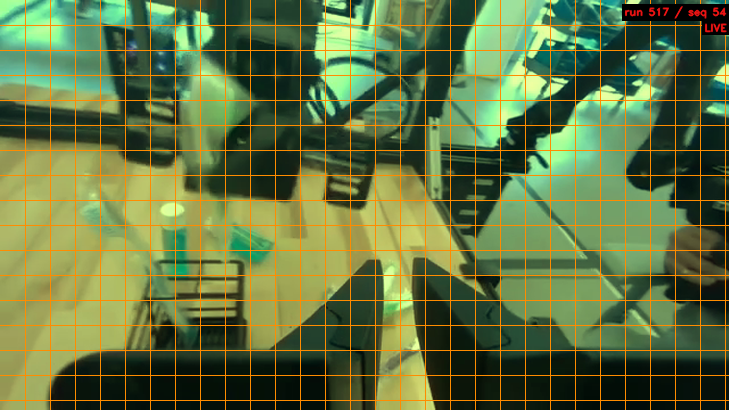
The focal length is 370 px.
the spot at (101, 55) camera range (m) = 2.58
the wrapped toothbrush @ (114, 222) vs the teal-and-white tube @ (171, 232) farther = teal-and-white tube
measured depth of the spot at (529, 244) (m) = 1.98
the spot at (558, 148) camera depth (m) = 3.20
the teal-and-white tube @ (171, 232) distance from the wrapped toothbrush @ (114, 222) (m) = 0.16
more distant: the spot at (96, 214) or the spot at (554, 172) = spot at (554, 172)
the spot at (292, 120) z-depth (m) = 0.25
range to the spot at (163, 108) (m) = 0.26
